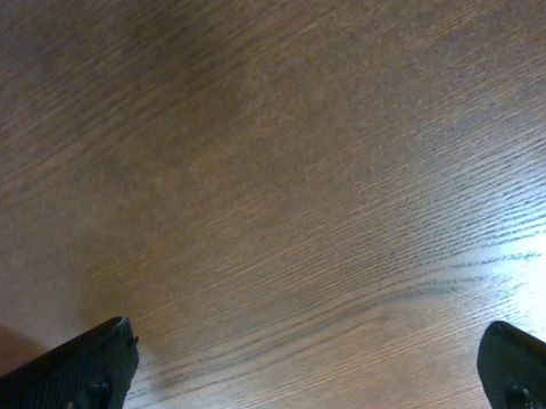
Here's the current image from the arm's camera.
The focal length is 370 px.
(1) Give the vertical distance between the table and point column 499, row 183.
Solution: 0.0 cm
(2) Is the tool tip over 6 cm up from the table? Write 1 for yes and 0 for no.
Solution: 1
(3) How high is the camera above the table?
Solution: 20.5 cm
